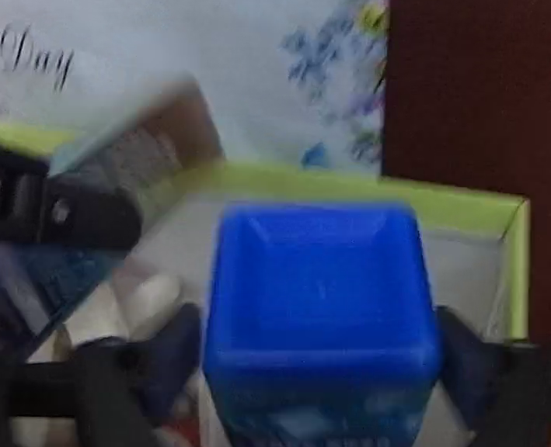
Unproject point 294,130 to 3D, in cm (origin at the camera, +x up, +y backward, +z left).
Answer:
(4.0, -25.0, -0.8)

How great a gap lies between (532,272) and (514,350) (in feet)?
0.549

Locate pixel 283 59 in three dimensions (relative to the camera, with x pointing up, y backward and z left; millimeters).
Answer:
(68, -234, -3)

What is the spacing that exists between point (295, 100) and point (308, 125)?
0.012m

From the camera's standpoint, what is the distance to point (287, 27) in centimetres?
22.6

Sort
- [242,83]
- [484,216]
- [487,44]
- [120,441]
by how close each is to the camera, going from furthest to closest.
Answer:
[242,83] → [484,216] → [487,44] → [120,441]

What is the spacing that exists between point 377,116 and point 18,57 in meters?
0.198

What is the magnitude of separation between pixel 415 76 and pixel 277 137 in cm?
6.8

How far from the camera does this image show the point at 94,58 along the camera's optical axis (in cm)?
26.9

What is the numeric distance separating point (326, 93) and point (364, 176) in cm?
4.0

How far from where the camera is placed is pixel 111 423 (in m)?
0.071

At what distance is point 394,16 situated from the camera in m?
0.209

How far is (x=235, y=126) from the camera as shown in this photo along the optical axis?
25.9cm

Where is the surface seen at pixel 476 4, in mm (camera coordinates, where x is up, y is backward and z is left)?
(81, -195, -75)

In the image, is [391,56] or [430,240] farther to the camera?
[430,240]

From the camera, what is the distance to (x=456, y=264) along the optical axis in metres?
0.240

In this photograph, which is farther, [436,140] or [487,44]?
[436,140]

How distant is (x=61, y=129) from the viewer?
0.986ft

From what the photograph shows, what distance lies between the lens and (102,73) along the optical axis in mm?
271

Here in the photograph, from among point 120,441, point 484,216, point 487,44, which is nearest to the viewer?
point 120,441

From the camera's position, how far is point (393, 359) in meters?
0.103
